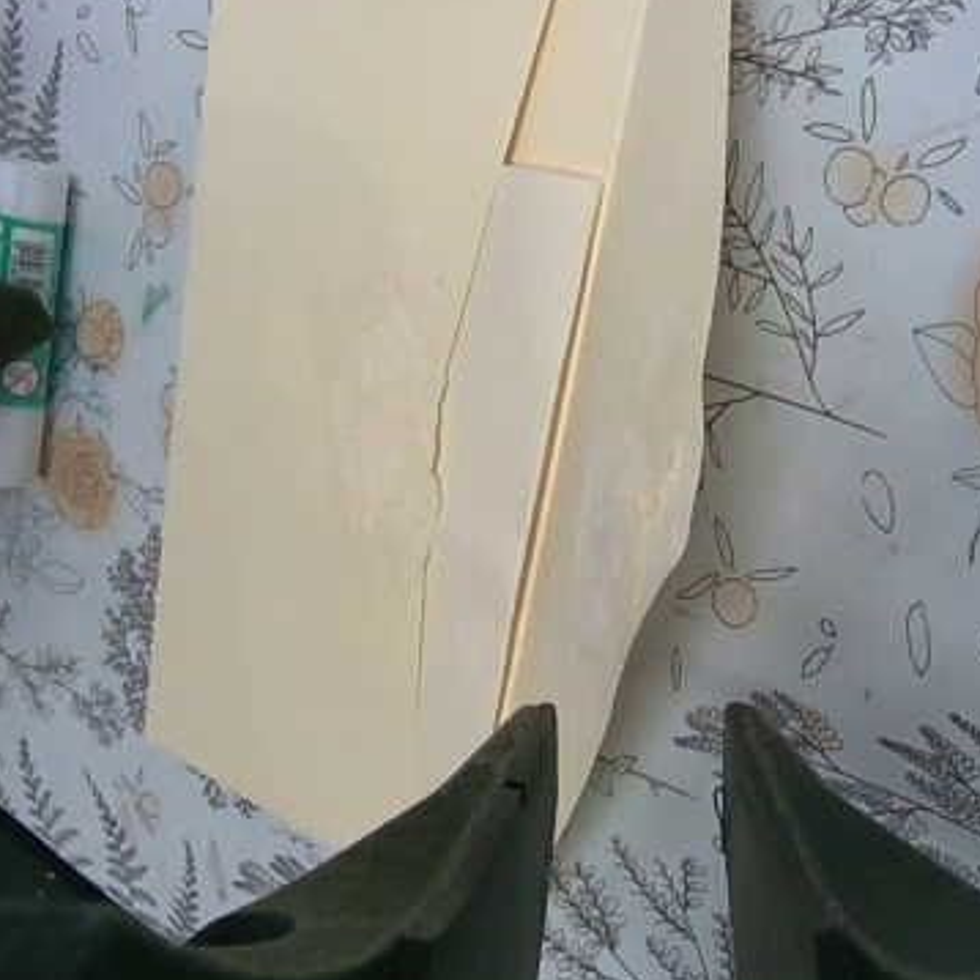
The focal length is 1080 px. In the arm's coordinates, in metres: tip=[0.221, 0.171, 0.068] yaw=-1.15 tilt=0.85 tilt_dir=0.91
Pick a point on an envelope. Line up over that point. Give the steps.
Envelope: at (461, 179)
Spot straight below the gripper: (785, 653)
Error right in the picture: about -0.069 m
Error up in the picture: about 0.090 m
Picture right, in the arm's axes = (cos(yaw), sin(yaw)) = (cos(-1.15), sin(-1.15)) = (0.408, -0.913)
Picture up, in the arm's axes = (-sin(yaw), cos(yaw)) = (0.913, 0.408)
Move = error right * picture right + error up * picture up = -0.069 * (0.408, -0.913) + 0.090 * (0.913, 0.408) = (0.054, 0.100) m
Goal = tip + move = (0.221, 0.171) + (0.054, 0.100) = (0.275, 0.271) m
Distance to move = sqrt(0.054^2 + 0.100^2) = 0.114 m
Lined up before moving (within 0.02 m)? 0.114 >= 0.02, so no
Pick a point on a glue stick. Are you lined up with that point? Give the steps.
Glue stick: at (23, 195)
Spot straight below the gripper: (785, 653)
Error right in the picture: about -0.198 m
Error up in the picture: about 0.098 m
Picture right, in the arm's axes = (cos(yaw), sin(yaw)) = (cos(-1.15), sin(-1.15)) = (0.408, -0.913)
Picture up, in the arm's axes = (-sin(yaw), cos(yaw)) = (0.913, 0.408)
Move = error right * picture right + error up * picture up = -0.198 * (0.408, -0.913) + 0.098 * (0.913, 0.408) = (0.009, 0.221) m
Goal = tip + move = (0.221, 0.171) + (0.009, 0.221) = (0.230, 0.392) m
Distance to move = sqrt(0.009^2 + 0.221^2) = 0.221 m
Lined up (within 0.02 m)? 0.221 >= 0.02, so no
